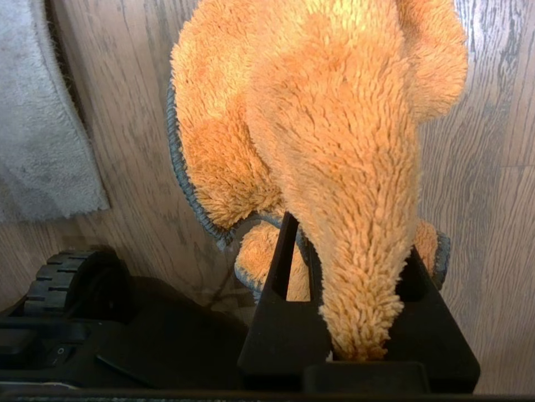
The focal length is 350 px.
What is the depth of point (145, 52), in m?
0.418
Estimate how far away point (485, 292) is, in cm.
54.8
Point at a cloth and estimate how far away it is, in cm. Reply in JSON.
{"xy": [24, 169], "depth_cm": 46.5}
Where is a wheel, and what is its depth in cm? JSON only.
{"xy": [78, 289], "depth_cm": 44.3}
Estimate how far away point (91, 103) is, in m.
0.444
